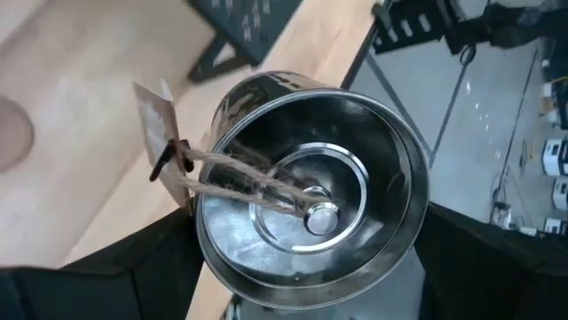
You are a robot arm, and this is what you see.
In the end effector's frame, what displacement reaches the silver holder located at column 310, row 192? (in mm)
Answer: 2 millimeters left, then 13 millimeters up, then 10 millimeters back
